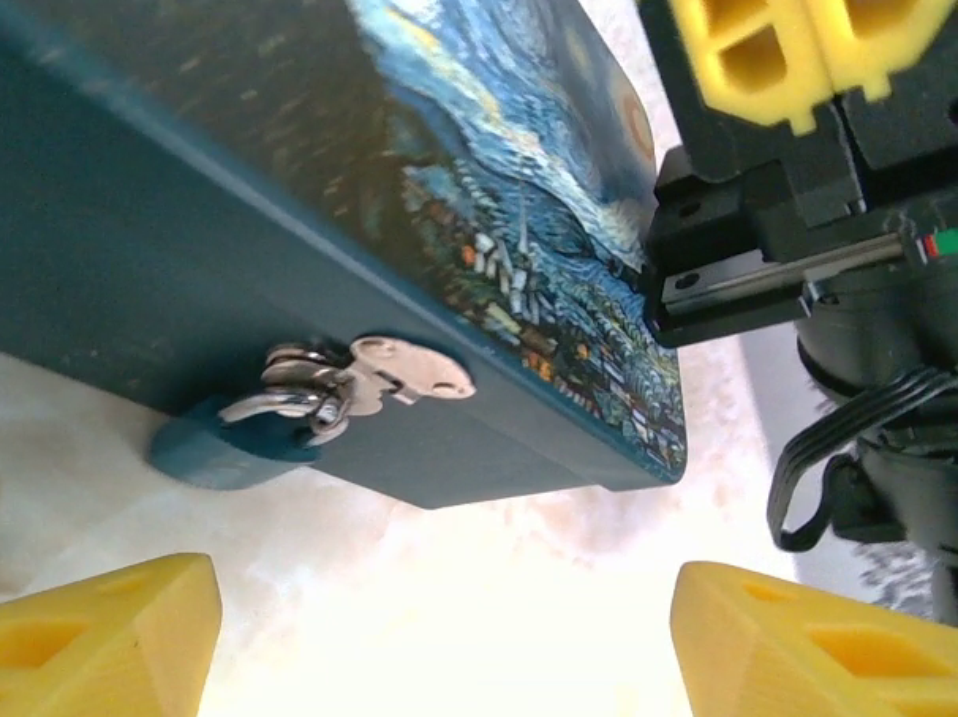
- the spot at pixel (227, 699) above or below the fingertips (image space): Below.
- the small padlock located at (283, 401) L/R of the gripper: Left.
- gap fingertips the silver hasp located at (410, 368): 34 millimetres.
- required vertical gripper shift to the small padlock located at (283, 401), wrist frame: Up by 22 millimetres.
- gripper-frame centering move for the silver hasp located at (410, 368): Left by 6 millimetres and up by 30 millimetres.
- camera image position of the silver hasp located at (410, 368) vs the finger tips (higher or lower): Higher.
